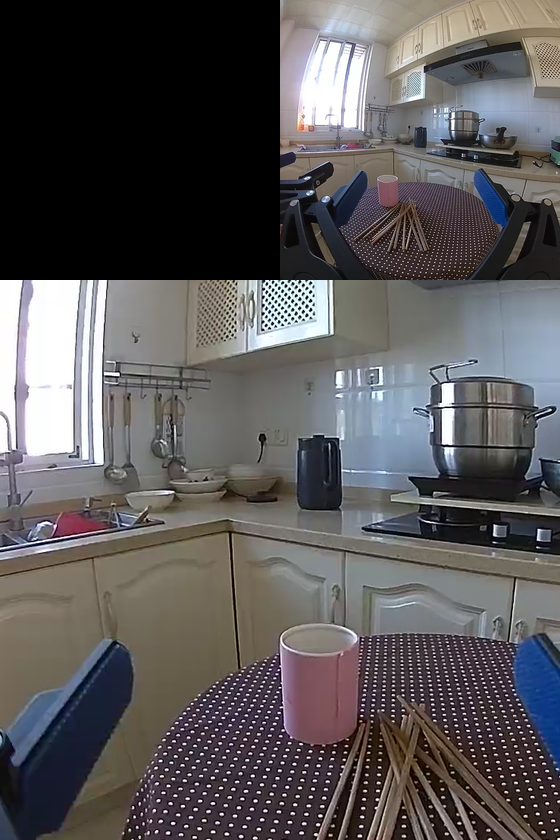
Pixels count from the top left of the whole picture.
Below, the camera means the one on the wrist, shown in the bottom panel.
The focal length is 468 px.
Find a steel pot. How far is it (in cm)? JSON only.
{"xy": [482, 427], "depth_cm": 103.0}
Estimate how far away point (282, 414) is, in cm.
191.3
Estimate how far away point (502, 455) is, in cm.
102.9
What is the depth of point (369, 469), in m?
1.70
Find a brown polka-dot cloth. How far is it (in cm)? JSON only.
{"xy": [243, 822], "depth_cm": 32.3}
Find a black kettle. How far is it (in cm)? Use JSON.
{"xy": [319, 473], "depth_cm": 141.6}
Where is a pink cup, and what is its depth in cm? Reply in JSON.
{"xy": [319, 683], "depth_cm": 43.1}
